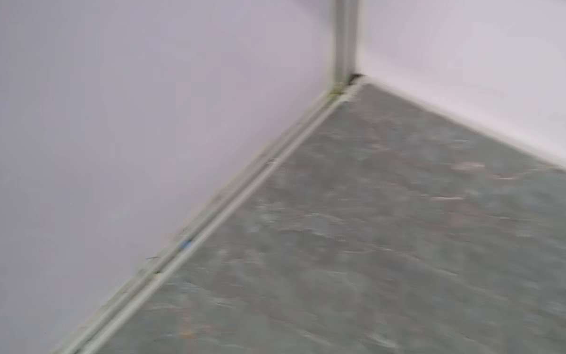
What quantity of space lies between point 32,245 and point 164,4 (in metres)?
0.211

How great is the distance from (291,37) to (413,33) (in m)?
0.178

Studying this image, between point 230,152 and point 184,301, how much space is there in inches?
7.18

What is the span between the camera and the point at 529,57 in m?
0.363

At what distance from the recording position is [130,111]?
31.8 centimetres

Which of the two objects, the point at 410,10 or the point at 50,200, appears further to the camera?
the point at 410,10

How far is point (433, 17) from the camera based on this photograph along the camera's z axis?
16.70 inches

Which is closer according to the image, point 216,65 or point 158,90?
point 158,90

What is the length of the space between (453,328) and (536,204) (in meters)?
0.197

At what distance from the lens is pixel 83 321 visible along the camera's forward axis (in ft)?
1.138

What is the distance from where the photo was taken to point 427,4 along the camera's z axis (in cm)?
42.1

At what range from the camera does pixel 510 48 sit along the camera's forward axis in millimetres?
374

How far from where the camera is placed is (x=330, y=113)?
48.9 centimetres

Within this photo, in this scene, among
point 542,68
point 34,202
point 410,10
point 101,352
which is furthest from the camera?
point 410,10

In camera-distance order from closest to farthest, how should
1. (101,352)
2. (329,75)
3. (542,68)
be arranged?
(101,352)
(542,68)
(329,75)

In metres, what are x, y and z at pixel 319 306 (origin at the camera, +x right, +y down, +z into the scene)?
(0.037, 0.121, 0.307)

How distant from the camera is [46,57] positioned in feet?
0.851

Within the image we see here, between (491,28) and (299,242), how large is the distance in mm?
349

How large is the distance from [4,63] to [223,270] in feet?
0.712

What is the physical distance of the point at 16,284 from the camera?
29.4 cm

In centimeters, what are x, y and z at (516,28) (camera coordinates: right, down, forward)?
(28.7, -17.2, 35.8)

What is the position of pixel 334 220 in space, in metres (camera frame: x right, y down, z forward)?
(0.063, 0.048, 0.367)
